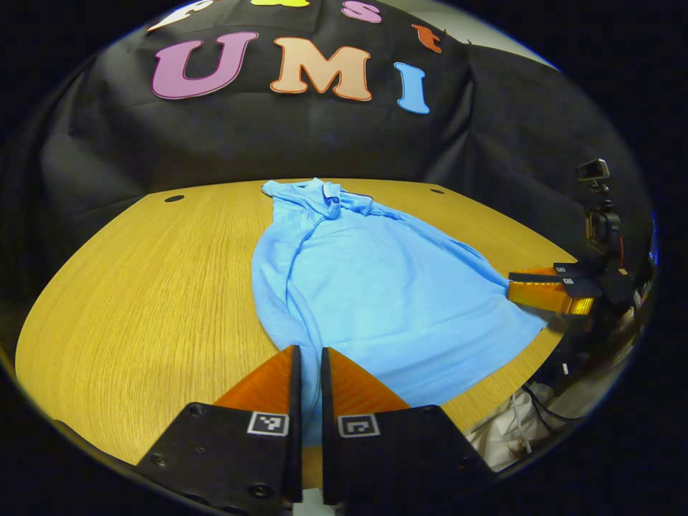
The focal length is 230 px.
How far back from the lens is the spot at (402, 303)? Reply in plain English.
It's 8.6 inches away.
Need to know if the spot at (287, 341) is further from the camera than the spot at (155, 280). Write 1 for yes and 0 for no.
0
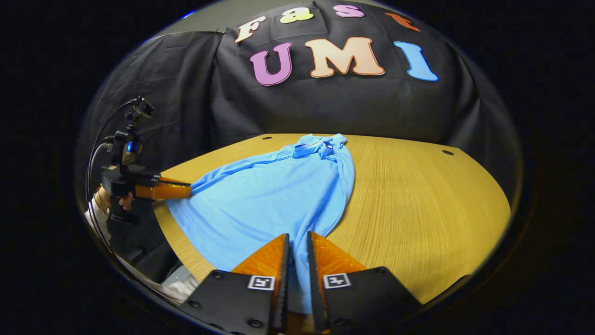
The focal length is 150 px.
How far back from the lens is the spot at (228, 174)? Reply in plain English.
It's 12.3 inches away.
Need to know if the spot at (293, 66) is further from the camera than the spot at (299, 181). Write 1 for yes and 0 for no.
1
